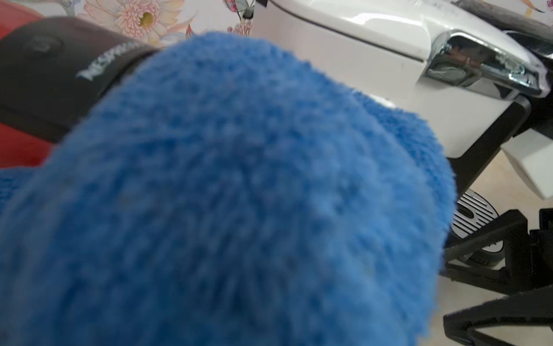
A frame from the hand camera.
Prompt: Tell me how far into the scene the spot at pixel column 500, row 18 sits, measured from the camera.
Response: About 23.4 centimetres

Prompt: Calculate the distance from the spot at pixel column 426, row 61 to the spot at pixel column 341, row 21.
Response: About 5.5 centimetres

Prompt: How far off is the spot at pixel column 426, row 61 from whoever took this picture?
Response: About 15.7 centimetres

